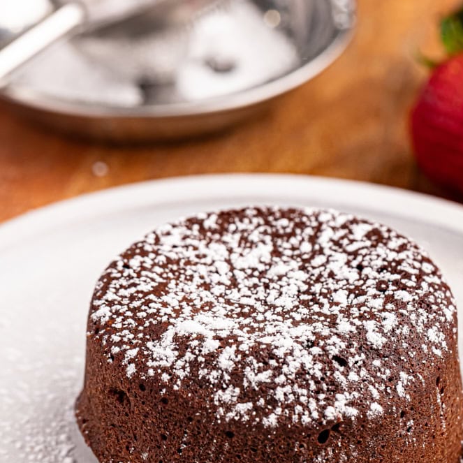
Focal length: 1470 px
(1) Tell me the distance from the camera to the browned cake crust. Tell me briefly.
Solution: Approximately 274 mm.
